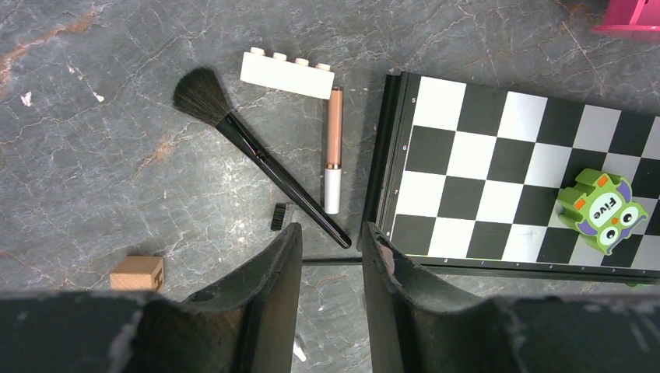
**From the camera's view, to sweep the green owl block at (603, 214) away from the gripper, do you sweep to the left? Return JSON.**
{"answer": "no"}

**If the green owl block at (603, 214) and the white cap at (333, 174) are sorted by x with reverse=False, which ends up last, the white cap at (333, 174) or the green owl block at (603, 214)? Return JSON.**
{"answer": "the green owl block"}

